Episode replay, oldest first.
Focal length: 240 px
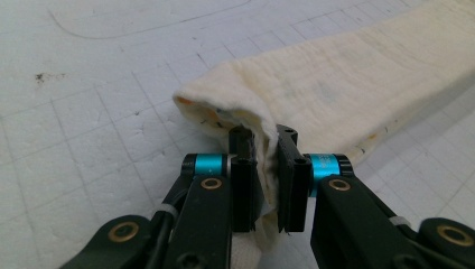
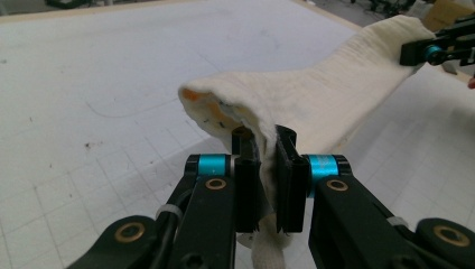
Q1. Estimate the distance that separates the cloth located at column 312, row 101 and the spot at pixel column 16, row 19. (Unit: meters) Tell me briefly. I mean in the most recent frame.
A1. Looks like 0.378 m.

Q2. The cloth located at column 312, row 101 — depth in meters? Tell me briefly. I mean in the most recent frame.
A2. About 0.193 m.

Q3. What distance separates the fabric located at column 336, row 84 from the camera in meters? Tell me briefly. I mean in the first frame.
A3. Roughly 0.118 m.

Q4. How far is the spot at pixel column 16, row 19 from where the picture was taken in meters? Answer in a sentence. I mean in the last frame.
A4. The spot at pixel column 16, row 19 sits about 0.307 m away.

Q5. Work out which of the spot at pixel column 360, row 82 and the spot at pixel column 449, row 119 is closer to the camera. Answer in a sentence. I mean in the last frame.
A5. The spot at pixel column 360, row 82 sits closer.

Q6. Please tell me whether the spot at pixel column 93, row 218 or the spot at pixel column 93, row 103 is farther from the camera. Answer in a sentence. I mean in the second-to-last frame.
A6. The spot at pixel column 93, row 103 is further.

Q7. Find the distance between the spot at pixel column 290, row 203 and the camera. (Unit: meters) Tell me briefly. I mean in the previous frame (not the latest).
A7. 0.076 m from the camera.

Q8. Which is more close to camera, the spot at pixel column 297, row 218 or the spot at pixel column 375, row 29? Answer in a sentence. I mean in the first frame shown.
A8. The spot at pixel column 297, row 218 is closest.

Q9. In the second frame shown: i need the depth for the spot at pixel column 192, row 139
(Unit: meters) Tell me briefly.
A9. 0.210 m from the camera.

